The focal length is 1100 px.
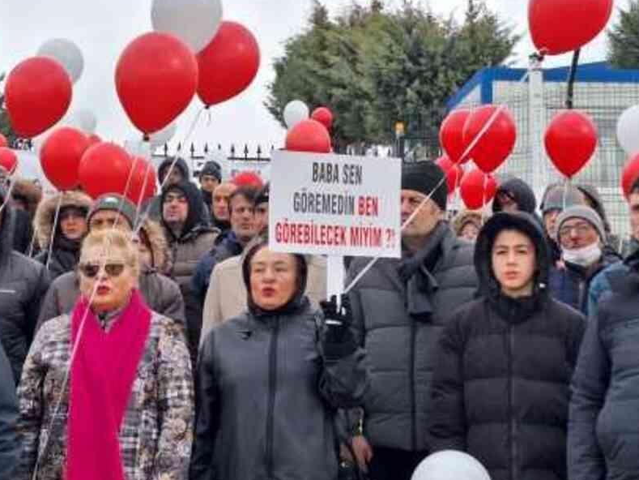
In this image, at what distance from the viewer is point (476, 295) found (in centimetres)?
451

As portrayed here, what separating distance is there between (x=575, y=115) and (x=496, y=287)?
286 centimetres

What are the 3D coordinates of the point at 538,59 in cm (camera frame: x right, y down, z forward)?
(101, -83, 503)

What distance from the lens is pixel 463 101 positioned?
2008 centimetres

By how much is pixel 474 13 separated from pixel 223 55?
74.1ft

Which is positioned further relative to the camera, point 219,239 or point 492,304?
point 219,239

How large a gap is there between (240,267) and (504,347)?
1569 millimetres

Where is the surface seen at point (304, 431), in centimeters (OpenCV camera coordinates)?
(-5, 71, 408)

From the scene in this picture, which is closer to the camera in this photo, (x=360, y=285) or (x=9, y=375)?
(x=9, y=375)

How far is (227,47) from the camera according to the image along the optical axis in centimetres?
523

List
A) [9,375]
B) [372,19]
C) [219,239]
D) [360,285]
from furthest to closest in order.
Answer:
[372,19] → [219,239] → [360,285] → [9,375]

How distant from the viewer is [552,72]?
20691mm

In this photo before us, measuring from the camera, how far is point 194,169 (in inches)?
546

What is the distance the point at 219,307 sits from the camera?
208 inches

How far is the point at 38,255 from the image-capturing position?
594 cm

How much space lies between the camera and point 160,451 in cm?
406

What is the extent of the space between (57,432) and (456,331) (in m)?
1.55

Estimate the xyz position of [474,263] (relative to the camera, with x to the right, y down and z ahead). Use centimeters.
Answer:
(62, 10, 441)

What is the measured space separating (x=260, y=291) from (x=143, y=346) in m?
0.49

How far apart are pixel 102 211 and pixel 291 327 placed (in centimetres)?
153

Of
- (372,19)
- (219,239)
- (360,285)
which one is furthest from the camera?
(372,19)

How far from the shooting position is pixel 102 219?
5.29m

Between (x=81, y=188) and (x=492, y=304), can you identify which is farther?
(x=81, y=188)
